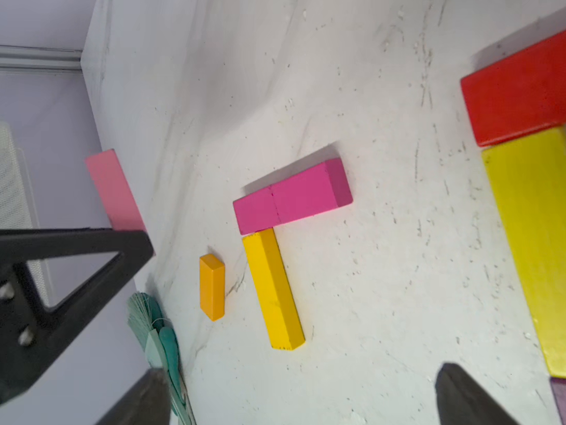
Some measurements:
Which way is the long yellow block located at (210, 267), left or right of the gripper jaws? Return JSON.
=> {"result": "left"}
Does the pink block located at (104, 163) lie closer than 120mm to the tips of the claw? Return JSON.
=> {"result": false}
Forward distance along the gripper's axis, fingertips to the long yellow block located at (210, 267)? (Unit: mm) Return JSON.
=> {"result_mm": 232}
